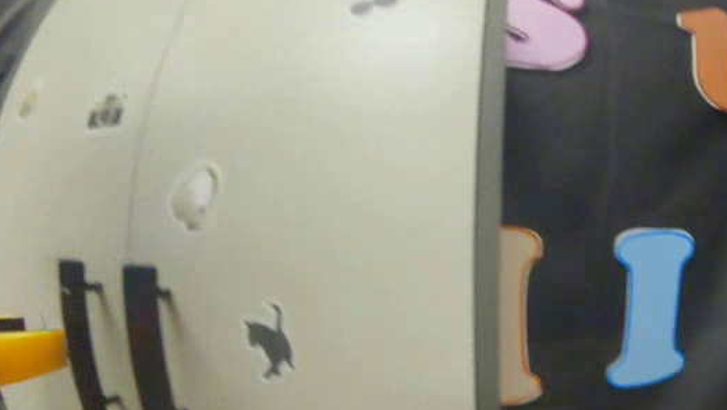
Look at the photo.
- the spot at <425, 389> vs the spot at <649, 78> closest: the spot at <425, 389>
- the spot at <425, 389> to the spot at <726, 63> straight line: 87 centimeters
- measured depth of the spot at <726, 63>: 62 centimeters
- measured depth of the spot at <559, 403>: 61 centimeters
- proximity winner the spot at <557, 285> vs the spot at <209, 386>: the spot at <209, 386>
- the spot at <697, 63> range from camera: 63 centimeters
